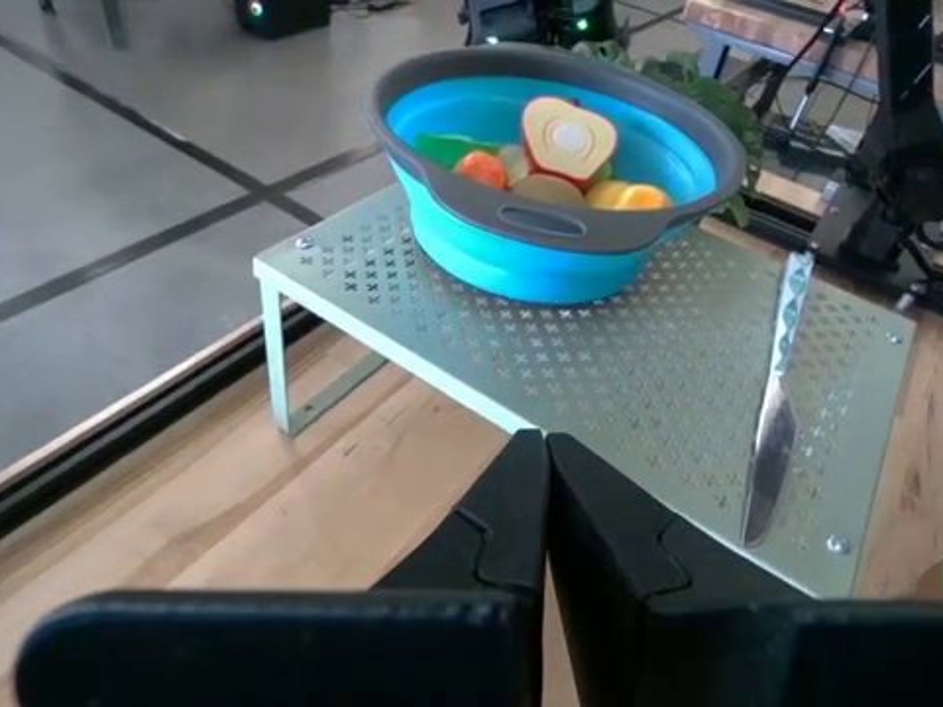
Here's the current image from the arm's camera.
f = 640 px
Prompt: From the camera's point of view, is the slim silver knife at 776,419 or the blue bowl at 458,97 farther away?
Response: blue bowl

Prompt: Before the grasp: does the blue bowl at 458,97 fit within a 10cm grip aperture?
Response: No

